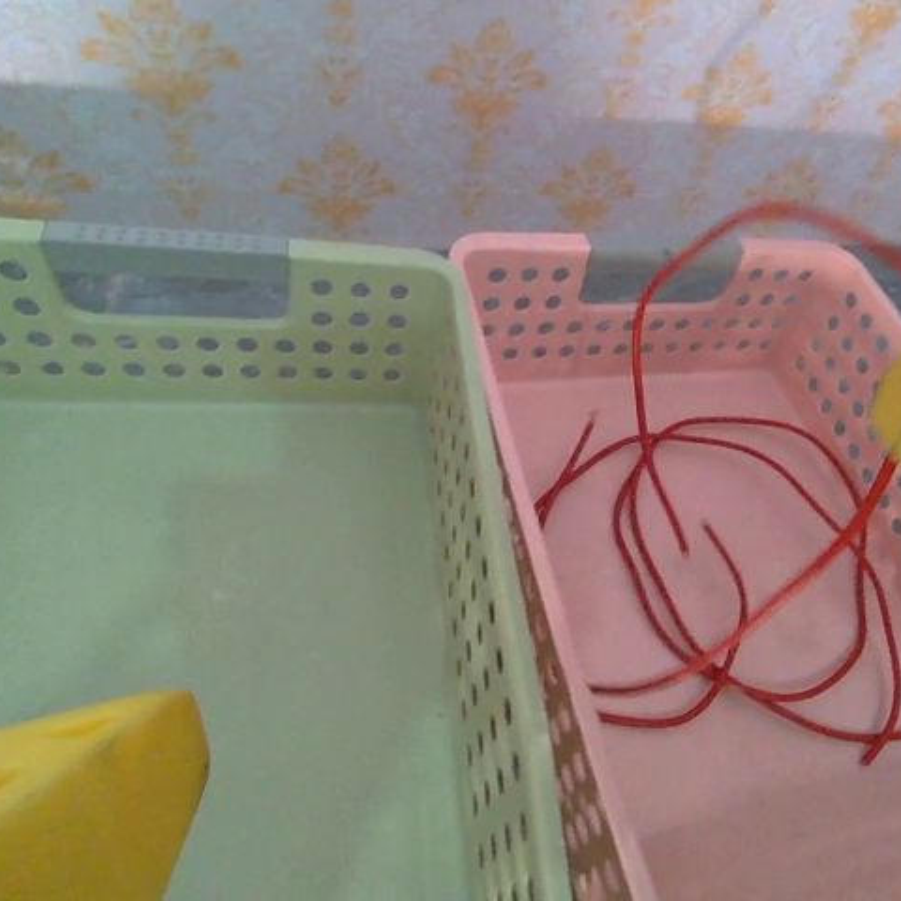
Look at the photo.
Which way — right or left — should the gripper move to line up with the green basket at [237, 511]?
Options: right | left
left
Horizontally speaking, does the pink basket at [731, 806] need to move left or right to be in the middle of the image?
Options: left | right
left
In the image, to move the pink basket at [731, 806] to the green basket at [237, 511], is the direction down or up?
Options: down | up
up
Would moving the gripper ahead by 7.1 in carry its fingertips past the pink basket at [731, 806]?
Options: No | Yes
Yes
